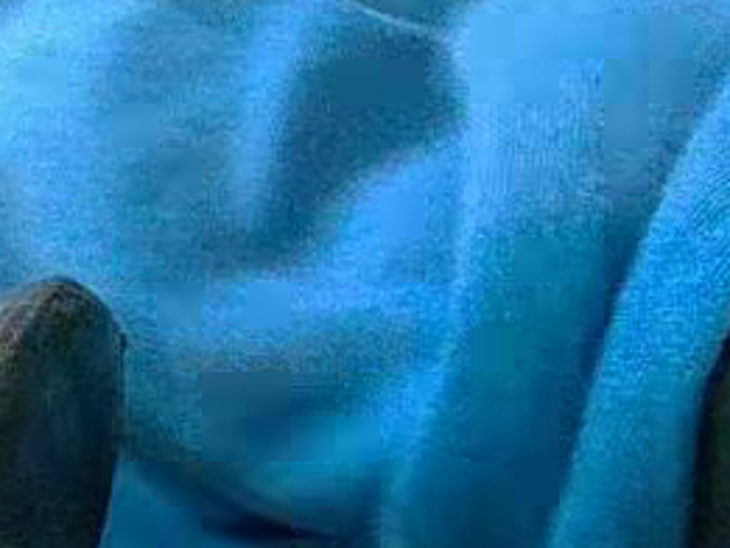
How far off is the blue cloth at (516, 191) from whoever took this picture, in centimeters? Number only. 9.1
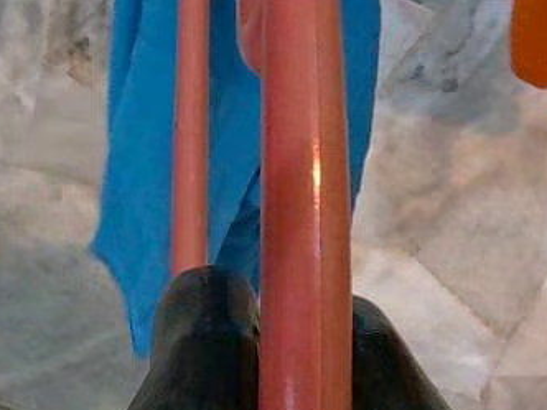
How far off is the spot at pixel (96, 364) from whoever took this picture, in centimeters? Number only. 77.0
